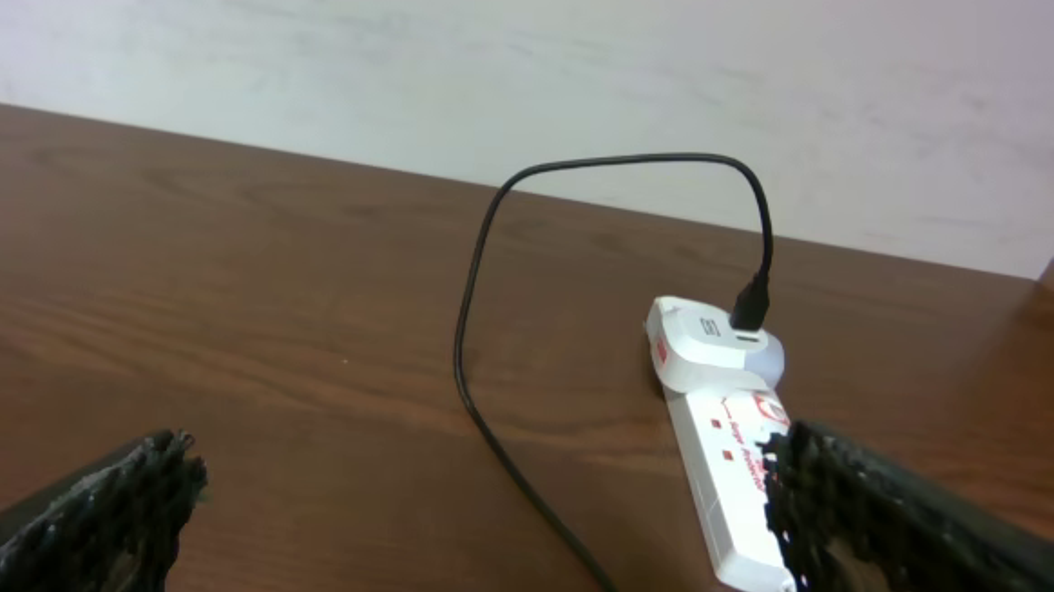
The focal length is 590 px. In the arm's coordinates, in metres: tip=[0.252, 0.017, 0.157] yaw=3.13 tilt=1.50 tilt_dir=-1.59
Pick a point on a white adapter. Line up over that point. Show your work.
White adapter: at (718, 362)
Going straight down, the gripper lands: below the picture
Error right in the picture ≈ 0.151 m
Error up in the picture ≈ 0.196 m
Picture right, in the arm's axes = (cos(yaw), sin(yaw)) = (cos(3.13), sin(3.13)) = (-1.000, 0.012)
Picture up, in the arm's axes = (-sin(yaw), cos(yaw)) = (-0.012, -1.000)
Move = error right · picture right + error up · picture up = 0.151 · (-1.000, 0.012) + 0.196 · (-0.012, -1.000) = (-0.153, -0.194) m
Goal = tip + move = (0.252, 0.017) + (-0.153, -0.194) = (0.099, -0.177) m
Distance to move = √((-0.153)² + (-0.194)²) = 0.247 m
Lined up to begin with (within 0.02 m)? 0.247 ≥ 0.02, so no
